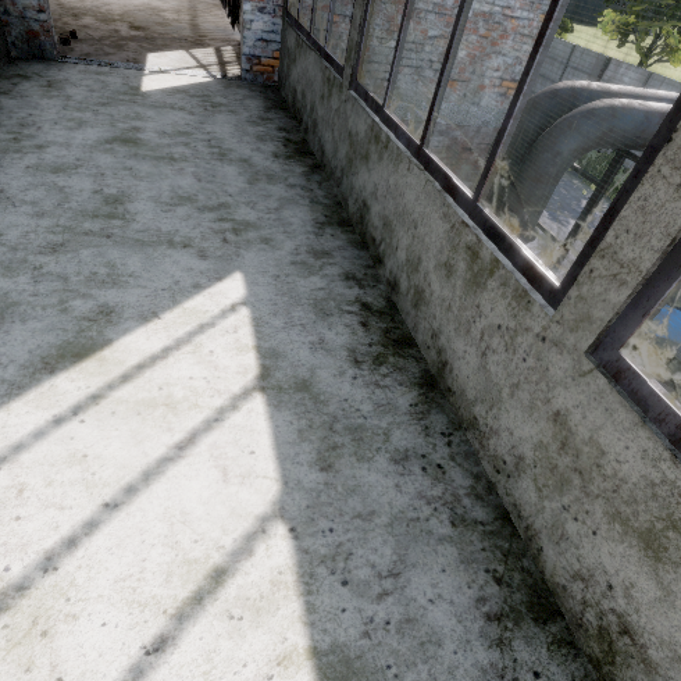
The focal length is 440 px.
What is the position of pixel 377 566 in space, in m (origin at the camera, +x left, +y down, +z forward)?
(-0.14, 0.89, 1.70)

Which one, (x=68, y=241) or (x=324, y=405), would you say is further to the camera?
(x=68, y=241)

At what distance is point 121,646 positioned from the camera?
133 cm

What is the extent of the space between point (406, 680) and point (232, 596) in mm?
653

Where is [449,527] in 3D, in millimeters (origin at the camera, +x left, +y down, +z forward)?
(-465, 811, 1886)

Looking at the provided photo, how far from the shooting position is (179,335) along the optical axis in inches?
97.3

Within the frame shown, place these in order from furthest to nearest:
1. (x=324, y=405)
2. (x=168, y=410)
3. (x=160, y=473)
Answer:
(x=324, y=405)
(x=168, y=410)
(x=160, y=473)

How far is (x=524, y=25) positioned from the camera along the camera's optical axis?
285 inches

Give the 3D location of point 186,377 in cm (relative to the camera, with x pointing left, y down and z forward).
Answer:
(80, 20, 225)

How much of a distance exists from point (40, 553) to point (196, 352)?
119 centimetres

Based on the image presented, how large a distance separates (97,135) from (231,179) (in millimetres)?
1485

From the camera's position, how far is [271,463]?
195 cm

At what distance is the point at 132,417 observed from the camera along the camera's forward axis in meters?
2.00

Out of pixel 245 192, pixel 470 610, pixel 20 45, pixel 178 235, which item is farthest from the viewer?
pixel 20 45

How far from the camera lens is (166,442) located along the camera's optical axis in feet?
6.34

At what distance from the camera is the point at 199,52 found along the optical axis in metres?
7.51

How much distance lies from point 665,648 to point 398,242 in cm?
239

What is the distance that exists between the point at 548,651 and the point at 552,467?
66cm

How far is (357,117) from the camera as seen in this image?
12.1 ft

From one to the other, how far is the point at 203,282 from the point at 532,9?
7.14 meters

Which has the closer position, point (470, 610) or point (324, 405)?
point (470, 610)

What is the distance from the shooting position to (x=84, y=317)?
2.44 m

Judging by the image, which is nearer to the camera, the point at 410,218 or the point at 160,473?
the point at 160,473
